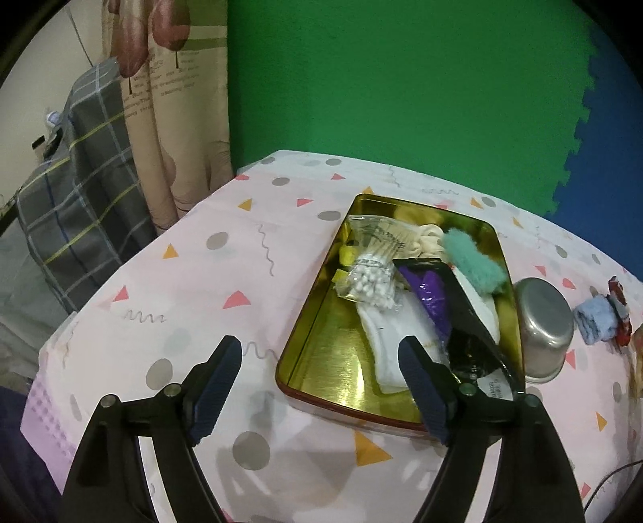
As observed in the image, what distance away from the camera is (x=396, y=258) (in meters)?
0.205

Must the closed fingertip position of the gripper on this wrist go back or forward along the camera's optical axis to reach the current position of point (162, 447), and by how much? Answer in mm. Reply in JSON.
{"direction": "back", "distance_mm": 86}

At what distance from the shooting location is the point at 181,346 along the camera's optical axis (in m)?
0.201

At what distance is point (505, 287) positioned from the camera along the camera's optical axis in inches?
7.38

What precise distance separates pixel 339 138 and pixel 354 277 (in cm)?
39.9

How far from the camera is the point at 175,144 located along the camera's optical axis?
0.342 m

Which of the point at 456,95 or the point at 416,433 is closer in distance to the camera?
the point at 416,433

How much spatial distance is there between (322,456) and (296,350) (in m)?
0.083

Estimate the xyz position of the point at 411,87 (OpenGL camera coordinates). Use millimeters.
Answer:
(166, 338, -335)

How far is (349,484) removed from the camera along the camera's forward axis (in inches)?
5.00

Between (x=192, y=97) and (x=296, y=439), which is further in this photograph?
(x=192, y=97)

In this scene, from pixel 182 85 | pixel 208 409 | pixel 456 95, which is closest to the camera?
pixel 208 409

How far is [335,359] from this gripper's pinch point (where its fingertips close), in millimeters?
76

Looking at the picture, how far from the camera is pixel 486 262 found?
20.3 cm

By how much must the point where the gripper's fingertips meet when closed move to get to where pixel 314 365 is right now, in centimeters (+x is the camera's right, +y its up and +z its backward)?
(-0.4, -4.0, -6.1)

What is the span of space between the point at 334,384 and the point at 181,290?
193 mm

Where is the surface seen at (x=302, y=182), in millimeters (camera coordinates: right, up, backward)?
(-31, 159, -408)

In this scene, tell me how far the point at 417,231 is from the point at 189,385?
25.5 cm

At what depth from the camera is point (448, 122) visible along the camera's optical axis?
0.347 meters

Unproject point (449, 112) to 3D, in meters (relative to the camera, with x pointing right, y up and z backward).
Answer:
(0.235, 0.291, -0.333)

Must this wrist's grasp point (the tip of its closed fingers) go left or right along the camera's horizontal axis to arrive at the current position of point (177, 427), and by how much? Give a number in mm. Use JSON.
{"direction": "left", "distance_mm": 42}

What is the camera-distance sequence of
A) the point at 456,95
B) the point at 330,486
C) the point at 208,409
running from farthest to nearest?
the point at 456,95 > the point at 330,486 > the point at 208,409

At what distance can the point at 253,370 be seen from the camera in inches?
7.42

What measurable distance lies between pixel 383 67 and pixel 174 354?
0.538 metres

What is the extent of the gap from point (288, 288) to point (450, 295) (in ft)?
0.503

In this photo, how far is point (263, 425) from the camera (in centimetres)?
15.8

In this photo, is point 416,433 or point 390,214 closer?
point 416,433
